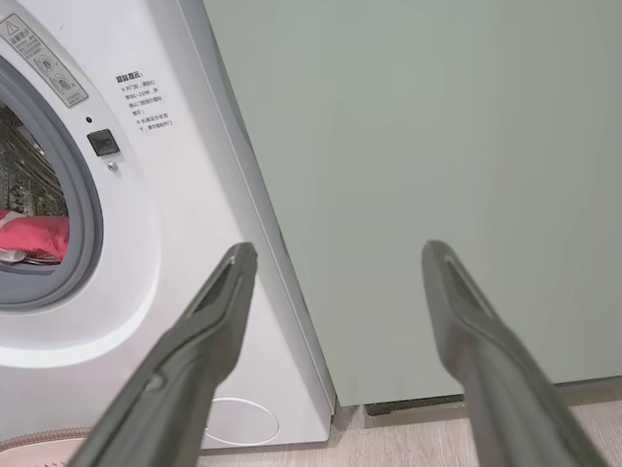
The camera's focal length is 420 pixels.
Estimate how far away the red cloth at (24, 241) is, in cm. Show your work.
Physical span ~ 5.9 cm
Edge pixels: (24, 214), (24, 258)
Apparent span = 258 - 214 = 44 px
Depth = focal length * physical span / apparent span = 420 * 5.9 / 44 = 56.3 cm
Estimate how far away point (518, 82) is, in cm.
33.5
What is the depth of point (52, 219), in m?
0.544
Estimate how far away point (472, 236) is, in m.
0.410
